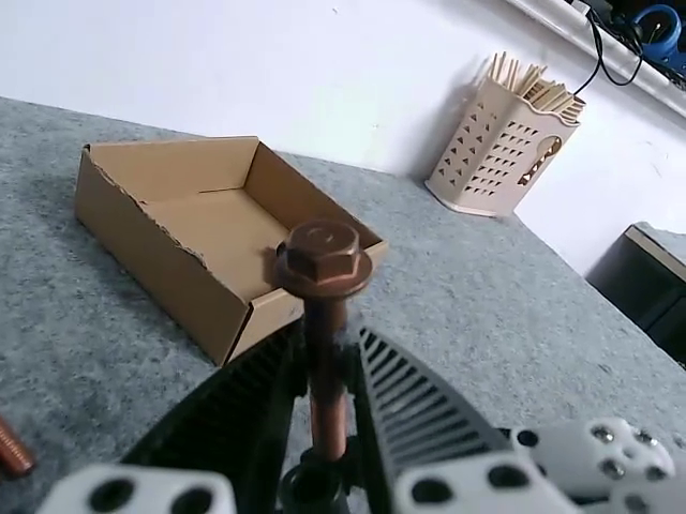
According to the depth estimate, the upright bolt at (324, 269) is 9.9 cm from the camera.
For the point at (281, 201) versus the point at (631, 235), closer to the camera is the point at (281, 201).
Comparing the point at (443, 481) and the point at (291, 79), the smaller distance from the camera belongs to the point at (443, 481).
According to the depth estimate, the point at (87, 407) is 21.9 cm from the camera.
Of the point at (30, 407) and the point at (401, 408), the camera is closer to the point at (401, 408).
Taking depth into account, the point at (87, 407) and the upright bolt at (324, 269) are 17.7 cm apart.
